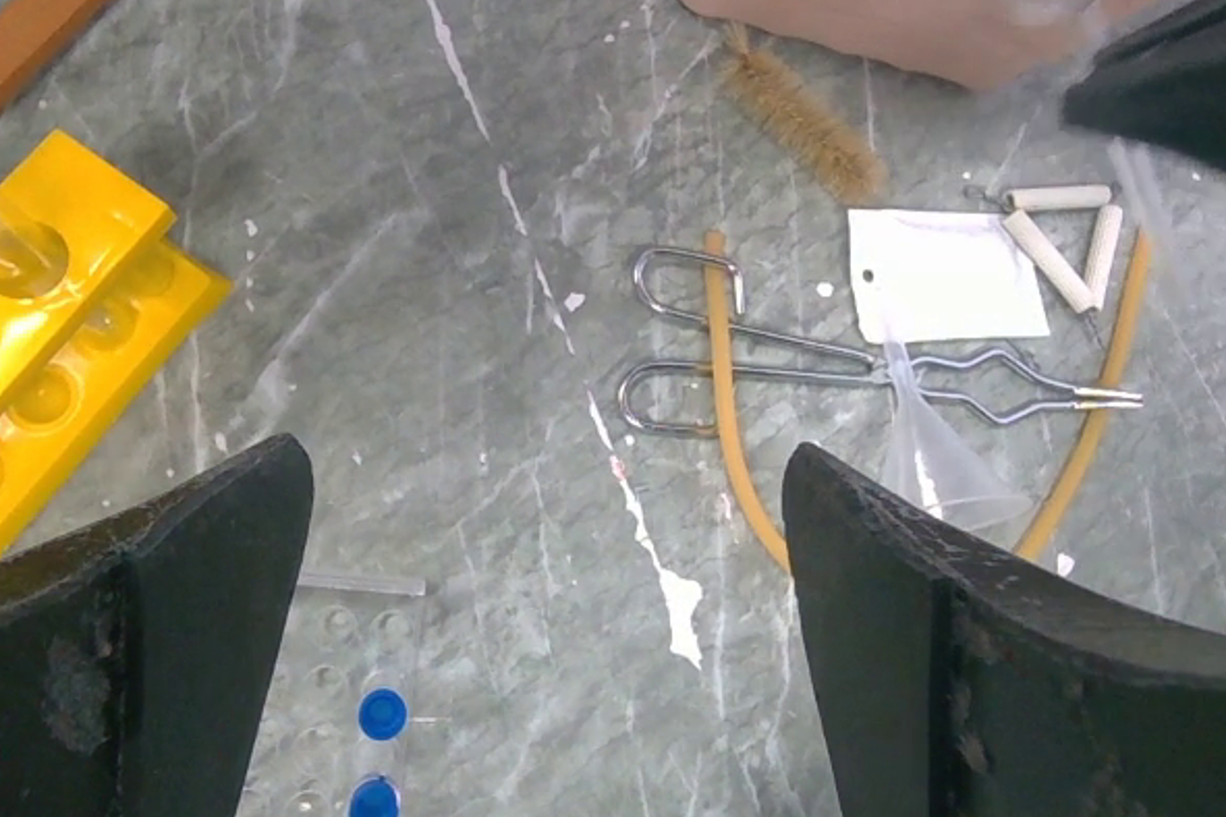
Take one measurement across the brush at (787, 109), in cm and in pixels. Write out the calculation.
True size ≈ 9.5 cm
Edges: (730, 54), (880, 200)
Apparent size = √((880 - 730)² + (200 - 54)²) = 209 px
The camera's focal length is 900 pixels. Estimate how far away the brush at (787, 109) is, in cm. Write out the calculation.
Distance from the camera = focal length · true size / apparent size = 900 · 9.5 / 209 = 40.9 cm
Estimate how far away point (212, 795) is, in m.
0.11
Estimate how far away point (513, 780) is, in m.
0.32
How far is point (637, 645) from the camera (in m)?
0.34
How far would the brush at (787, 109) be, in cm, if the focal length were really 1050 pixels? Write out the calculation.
Distance from the camera = focal length · true size / apparent size = 1050 · 9.5 / 209 = 47.7 cm
